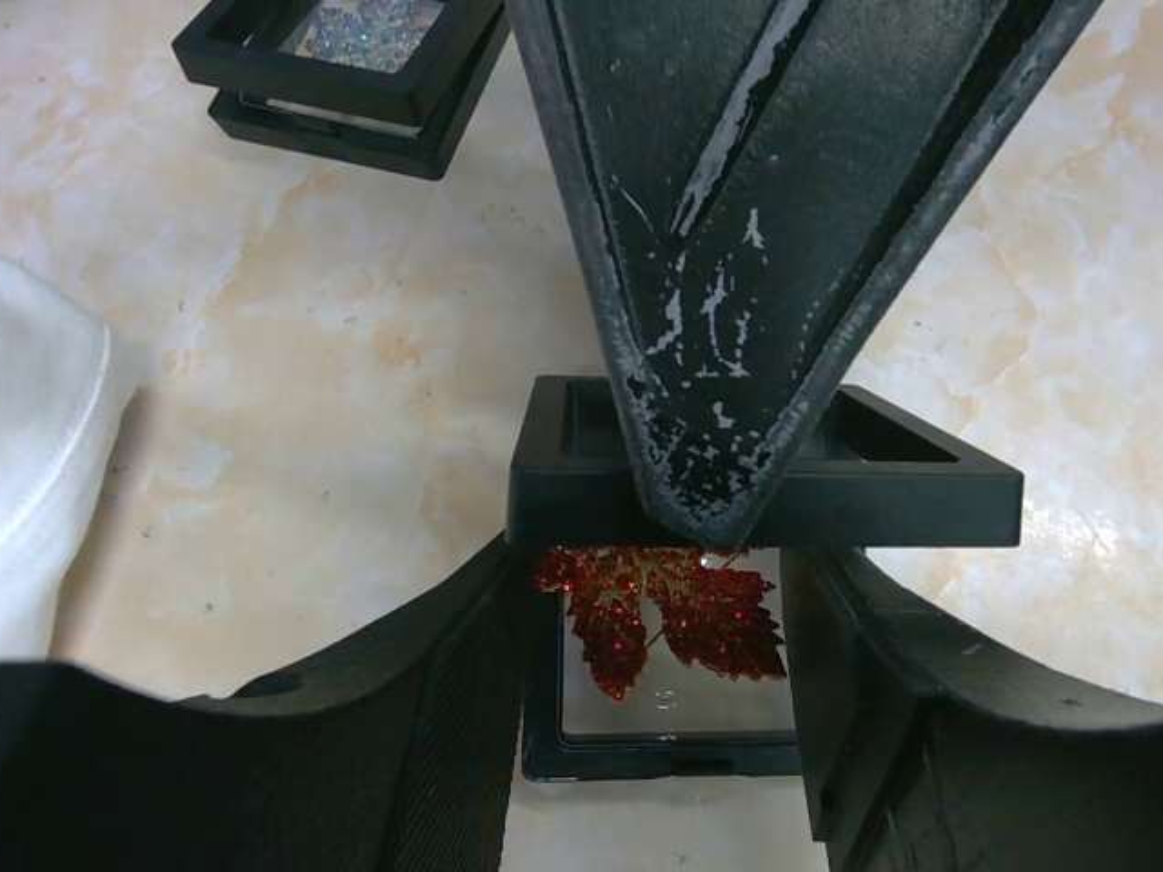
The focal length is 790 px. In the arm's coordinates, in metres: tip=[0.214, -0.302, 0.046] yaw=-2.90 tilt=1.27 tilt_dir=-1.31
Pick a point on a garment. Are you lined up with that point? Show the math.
Garment: pixel (11, 382)
Where the gripper would land, going straight down: (668, 537)
Offset right in the image: about -0.136 m
Offset up in the image: about 0.032 m
Image right, in the arm's axes = (cos(yaw), sin(yaw)) = (cos(-2.90), sin(-2.90)) = (-0.971, -0.239)
Image up, in the arm's axes = (-sin(yaw), cos(yaw)) = (0.239, -0.971)
Move = offset right * image right + offset up * image up = -0.136 * (-0.971, -0.239) + 0.032 * (0.239, -0.971) = (0.140, 0.001) m
New position = tip + move = (0.214, -0.302) + (0.140, 0.001) = (0.354, -0.301) m
Distance to move = sqrt(0.140^2 + 0.001^2) = 0.140 m
Lined up (within 0.02 m)? 0.140 >= 0.02, so no
